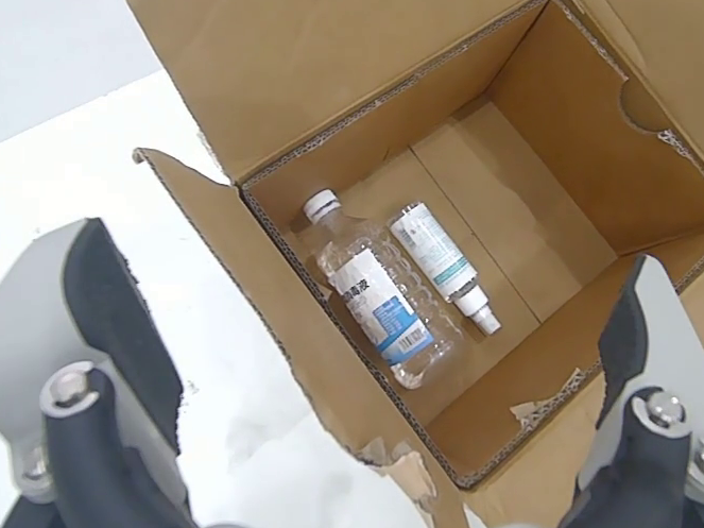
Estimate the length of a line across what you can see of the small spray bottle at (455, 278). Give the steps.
Physical span ≈ 13.9 cm
Endpoints: (402, 210), (496, 331)
Span in the image = √((496 − 402)² + (331 − 210)²) = 153 px
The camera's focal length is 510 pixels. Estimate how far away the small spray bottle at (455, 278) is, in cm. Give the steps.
Distance from the camera = focal length × physical span ÷ span in the image = 510 × 13.9 ÷ 153 = 46.3 cm
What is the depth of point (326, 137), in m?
0.340
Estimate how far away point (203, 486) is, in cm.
41.2
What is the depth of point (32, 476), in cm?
7.8
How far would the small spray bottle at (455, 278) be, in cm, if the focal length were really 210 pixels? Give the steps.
Distance from the camera = focal length × physical span ÷ span in the image = 210 × 13.9 ÷ 153 = 19.1 cm
